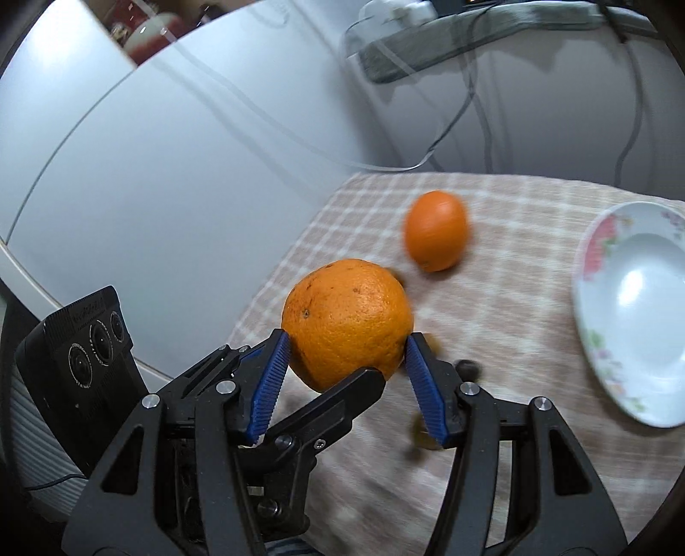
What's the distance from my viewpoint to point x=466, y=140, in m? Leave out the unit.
0.405
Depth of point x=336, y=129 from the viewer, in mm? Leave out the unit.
437
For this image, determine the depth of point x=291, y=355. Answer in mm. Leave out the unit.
119
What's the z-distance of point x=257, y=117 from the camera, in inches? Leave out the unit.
13.3
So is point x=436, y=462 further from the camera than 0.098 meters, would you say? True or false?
True.
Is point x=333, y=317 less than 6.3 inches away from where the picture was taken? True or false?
True.
